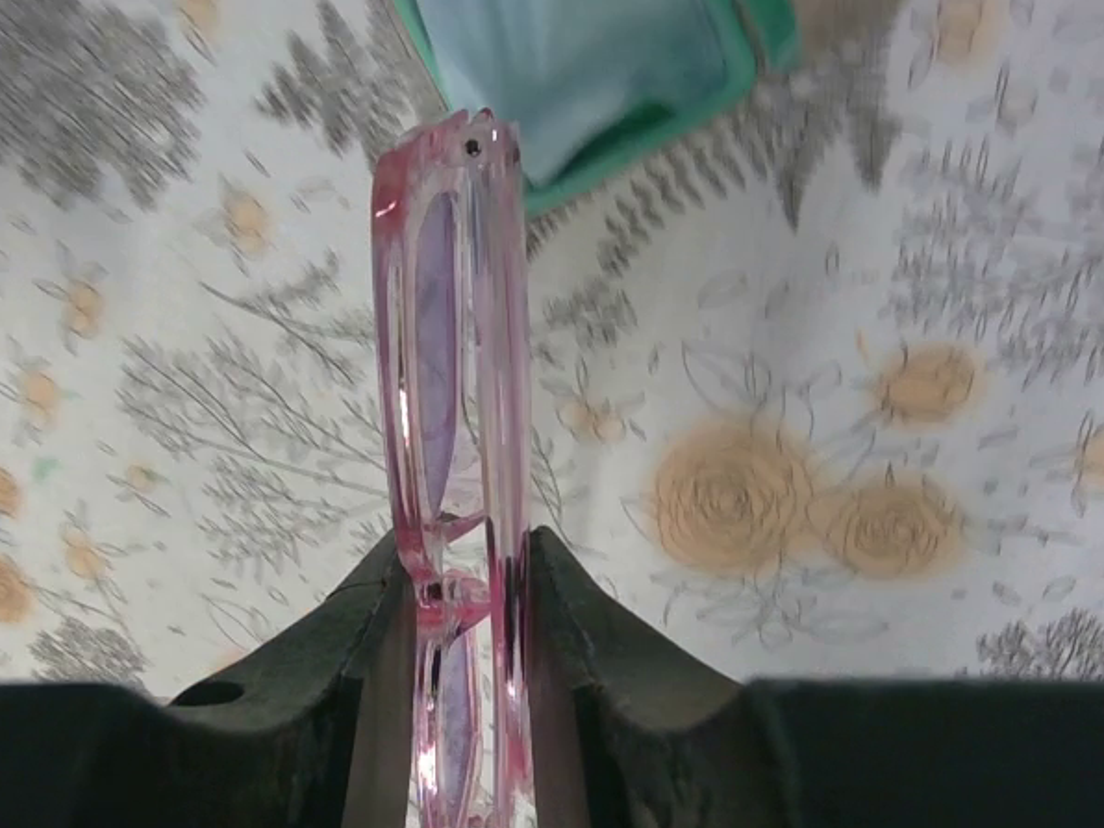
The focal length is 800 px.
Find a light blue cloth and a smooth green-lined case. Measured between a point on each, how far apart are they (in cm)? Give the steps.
Light blue cloth: pixel (564, 54), depth ≈ 17.3 cm
Smooth green-lined case: pixel (602, 162), depth ≈ 18.2 cm
Offset in the image plane ≈ 2.3 cm
Depth offset = 18.2 - 17.3 = 0.9 cm
Total distance = sqrt(offset in the image plane^2 + depth offset^2) = sqrt(2.3^2 + 0.9^2) = 2.5 cm
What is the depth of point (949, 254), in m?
0.19
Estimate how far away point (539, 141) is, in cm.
18.0
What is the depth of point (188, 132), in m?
0.22
